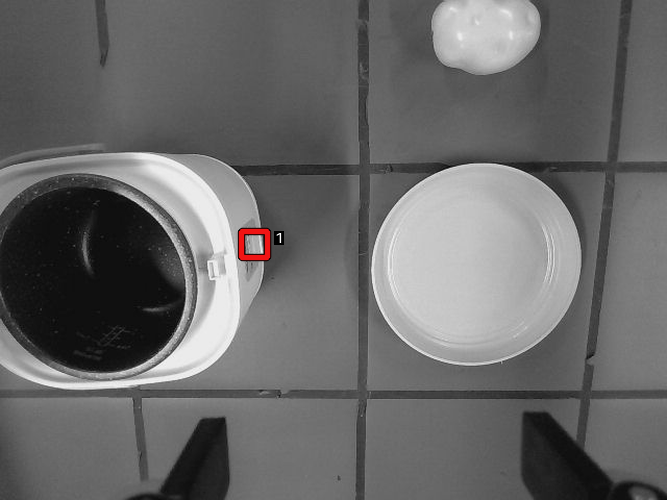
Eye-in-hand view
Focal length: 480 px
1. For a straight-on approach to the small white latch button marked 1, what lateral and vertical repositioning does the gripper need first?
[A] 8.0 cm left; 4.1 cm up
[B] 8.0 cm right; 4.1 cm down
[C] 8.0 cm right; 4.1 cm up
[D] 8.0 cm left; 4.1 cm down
A
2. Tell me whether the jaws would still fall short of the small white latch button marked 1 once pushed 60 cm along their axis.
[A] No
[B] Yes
A
